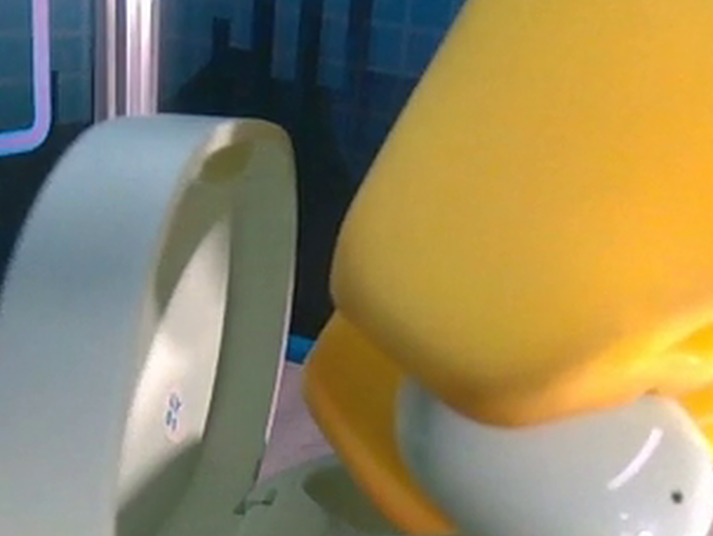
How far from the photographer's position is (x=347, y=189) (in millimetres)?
776

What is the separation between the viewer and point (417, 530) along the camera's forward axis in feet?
0.201

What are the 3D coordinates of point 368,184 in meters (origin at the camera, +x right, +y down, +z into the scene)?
(0.001, -0.005, 0.056)

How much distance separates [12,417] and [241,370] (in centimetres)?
4.7

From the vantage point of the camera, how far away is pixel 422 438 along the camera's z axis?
0.054 metres

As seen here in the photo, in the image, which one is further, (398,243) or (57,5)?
(57,5)

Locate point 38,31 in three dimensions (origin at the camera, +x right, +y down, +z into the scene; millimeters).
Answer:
(-247, -184, 748)

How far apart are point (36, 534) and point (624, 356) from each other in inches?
1.33

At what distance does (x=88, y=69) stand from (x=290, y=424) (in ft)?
1.199

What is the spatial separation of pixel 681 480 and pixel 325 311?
0.761 metres

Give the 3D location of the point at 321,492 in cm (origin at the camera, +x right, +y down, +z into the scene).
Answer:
(-0.3, 2.2, 9.1)

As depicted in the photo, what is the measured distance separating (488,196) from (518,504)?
0.70 inches

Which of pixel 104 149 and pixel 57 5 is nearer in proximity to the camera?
pixel 104 149

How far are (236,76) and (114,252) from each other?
30.12 inches

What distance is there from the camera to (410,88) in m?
0.731

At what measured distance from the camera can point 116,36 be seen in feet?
2.600

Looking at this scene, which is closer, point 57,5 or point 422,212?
point 422,212

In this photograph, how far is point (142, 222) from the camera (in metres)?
0.053

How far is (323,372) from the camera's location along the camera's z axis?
0.061m

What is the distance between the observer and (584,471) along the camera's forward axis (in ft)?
0.167

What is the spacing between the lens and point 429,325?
0.051m
